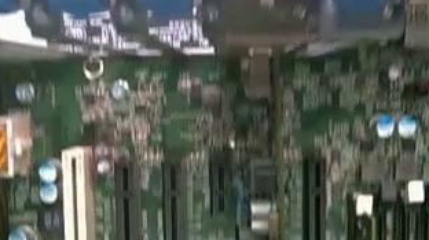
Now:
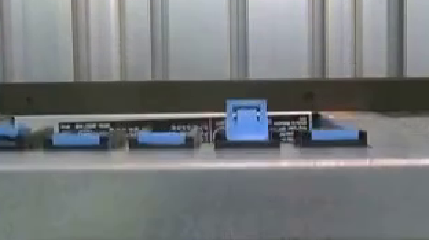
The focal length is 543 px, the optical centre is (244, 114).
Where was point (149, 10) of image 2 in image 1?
out of view
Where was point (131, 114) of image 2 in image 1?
hidden
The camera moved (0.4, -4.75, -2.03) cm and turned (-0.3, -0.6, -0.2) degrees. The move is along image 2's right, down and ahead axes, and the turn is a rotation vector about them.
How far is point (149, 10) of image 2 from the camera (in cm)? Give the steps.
Same point in image 1: out of view, so can't triangulate
Estimated depth ≈ 27.0 cm
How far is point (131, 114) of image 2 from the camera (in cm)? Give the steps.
Same point in image 1: hidden, so can't triangulate
Estimated depth ≈ 26.1 cm
